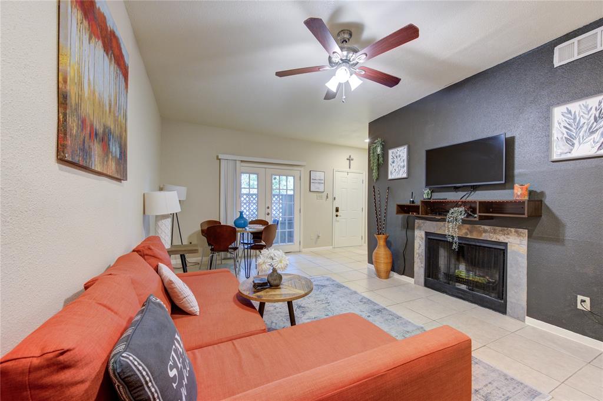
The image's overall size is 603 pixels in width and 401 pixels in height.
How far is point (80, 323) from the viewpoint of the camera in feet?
2.35

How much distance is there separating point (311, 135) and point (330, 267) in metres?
2.92

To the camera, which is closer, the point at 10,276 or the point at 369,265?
the point at 10,276

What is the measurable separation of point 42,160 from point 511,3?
3041 mm

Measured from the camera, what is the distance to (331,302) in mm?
2943

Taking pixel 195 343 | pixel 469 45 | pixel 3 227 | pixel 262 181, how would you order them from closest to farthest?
pixel 3 227, pixel 195 343, pixel 469 45, pixel 262 181

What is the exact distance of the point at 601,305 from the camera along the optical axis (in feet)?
6.75

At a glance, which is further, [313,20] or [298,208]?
[298,208]

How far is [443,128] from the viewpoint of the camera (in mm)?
3357

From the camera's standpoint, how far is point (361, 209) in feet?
22.7

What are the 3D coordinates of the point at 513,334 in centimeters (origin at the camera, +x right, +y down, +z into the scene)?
(195, 124, 229)

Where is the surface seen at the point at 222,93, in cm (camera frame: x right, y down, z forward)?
(-111, -151, 351)

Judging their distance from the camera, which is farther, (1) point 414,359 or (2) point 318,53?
(2) point 318,53

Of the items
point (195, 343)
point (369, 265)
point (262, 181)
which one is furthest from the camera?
point (262, 181)

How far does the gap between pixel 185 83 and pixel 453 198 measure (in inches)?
148

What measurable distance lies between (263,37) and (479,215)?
2.85 metres

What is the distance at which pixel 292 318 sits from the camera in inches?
81.8

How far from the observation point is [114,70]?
5.36 feet

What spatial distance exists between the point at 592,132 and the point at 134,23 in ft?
13.2

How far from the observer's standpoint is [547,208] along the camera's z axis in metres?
2.38

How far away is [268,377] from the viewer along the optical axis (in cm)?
107

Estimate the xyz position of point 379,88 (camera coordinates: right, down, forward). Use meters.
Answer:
(1.03, -1.48, 3.29)

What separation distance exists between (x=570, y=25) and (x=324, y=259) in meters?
4.51
